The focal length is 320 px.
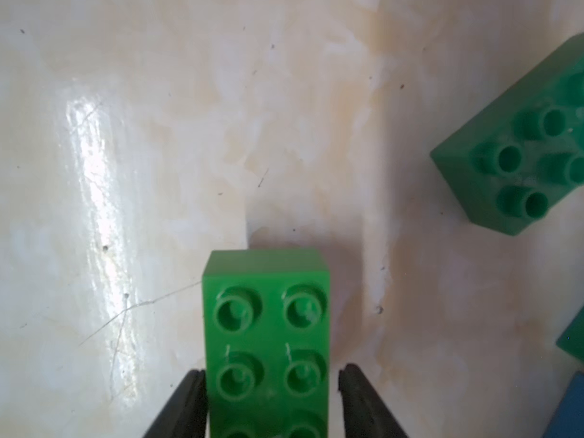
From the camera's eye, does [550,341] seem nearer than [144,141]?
No

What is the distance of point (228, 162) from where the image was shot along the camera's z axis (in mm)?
109

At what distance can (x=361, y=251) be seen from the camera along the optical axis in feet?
0.39

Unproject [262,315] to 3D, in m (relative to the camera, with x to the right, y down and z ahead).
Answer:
(-0.007, 0.022, 0.078)

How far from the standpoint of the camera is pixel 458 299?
0.422 ft

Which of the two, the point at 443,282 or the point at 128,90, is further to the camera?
the point at 443,282

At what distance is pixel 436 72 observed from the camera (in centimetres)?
11.3

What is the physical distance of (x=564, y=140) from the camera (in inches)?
4.01

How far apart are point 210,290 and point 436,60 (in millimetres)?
102

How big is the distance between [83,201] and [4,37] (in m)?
0.05

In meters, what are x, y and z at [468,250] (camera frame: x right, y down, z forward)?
(0.066, 0.011, 0.126)

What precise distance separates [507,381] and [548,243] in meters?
0.06

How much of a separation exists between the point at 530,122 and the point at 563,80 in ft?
0.06

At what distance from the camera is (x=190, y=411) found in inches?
3.09

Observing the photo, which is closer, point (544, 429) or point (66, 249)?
point (66, 249)

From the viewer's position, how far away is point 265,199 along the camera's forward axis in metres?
0.11

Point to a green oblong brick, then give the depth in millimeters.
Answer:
[265, 325], 79 millimeters

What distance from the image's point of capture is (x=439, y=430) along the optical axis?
0.451 feet
